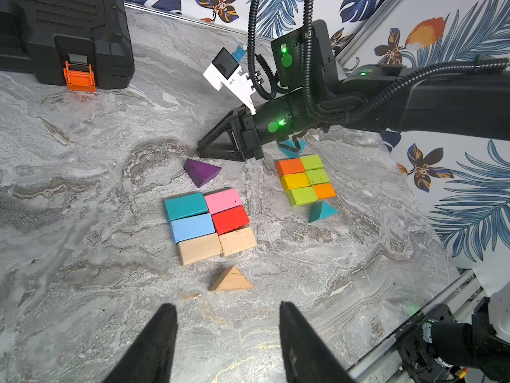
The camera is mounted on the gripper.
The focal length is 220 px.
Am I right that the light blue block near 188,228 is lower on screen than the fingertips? No.
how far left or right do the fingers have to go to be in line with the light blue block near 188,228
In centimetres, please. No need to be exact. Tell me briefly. From here, 6 cm to the left.
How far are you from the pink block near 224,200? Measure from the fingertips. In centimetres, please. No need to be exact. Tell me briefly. The gap is 26 cm.
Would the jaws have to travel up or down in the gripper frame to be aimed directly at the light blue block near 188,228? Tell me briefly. The gripper should go down.
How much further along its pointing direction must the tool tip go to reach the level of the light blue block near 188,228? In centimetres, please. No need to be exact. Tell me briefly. Something like 20 cm.
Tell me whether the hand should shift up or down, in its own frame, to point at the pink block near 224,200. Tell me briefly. Shift down.
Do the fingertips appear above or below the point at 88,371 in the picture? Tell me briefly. In the picture, the fingertips are above the point at 88,371.
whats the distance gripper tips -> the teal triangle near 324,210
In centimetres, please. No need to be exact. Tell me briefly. About 37 cm from the teal triangle near 324,210.
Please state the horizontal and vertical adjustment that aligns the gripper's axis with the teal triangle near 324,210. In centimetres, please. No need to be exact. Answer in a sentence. Move the gripper 18 cm to the right and 14 cm down.
